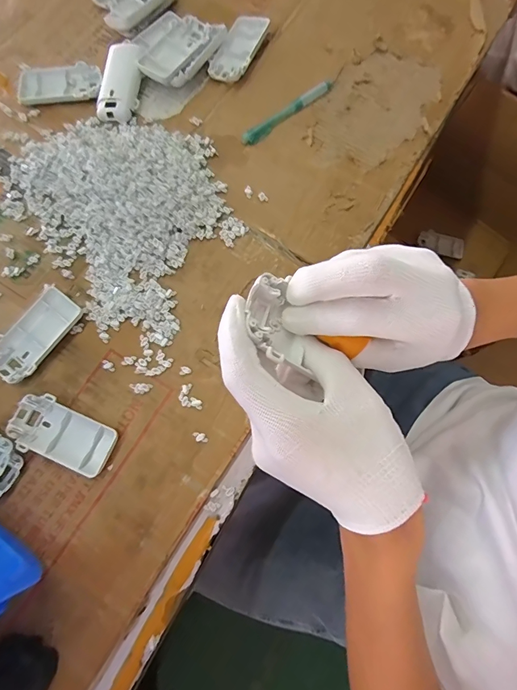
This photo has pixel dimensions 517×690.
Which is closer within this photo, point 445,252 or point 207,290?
point 207,290

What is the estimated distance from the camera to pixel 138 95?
45.9 cm

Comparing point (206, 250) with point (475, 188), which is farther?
point (475, 188)

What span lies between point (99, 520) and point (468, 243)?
2.748ft

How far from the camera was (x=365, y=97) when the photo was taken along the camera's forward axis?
0.467 m

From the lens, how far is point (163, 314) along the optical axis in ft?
1.305

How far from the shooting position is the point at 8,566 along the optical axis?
30.8 cm

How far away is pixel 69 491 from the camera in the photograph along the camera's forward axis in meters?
0.360

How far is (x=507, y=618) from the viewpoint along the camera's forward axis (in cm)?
32.0

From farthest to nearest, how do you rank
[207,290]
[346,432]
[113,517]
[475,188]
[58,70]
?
[475,188] → [58,70] → [207,290] → [113,517] → [346,432]

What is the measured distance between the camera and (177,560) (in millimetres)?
352

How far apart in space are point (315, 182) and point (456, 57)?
0.242 meters

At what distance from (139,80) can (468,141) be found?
56.8 cm

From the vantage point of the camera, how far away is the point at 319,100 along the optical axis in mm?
460

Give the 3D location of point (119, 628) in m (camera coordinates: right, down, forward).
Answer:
(-0.115, 0.234, 0.328)

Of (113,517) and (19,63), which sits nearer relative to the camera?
(113,517)

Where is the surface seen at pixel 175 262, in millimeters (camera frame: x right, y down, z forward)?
(-85, -84, 409)

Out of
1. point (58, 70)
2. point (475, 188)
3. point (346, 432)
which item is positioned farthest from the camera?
point (475, 188)

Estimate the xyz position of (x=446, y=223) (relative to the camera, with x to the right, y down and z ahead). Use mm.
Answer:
(406, -261, 856)

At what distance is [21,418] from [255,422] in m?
0.275

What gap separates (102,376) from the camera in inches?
15.17

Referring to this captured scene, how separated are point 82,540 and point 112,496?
4.3 centimetres

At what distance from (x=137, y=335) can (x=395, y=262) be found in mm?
267
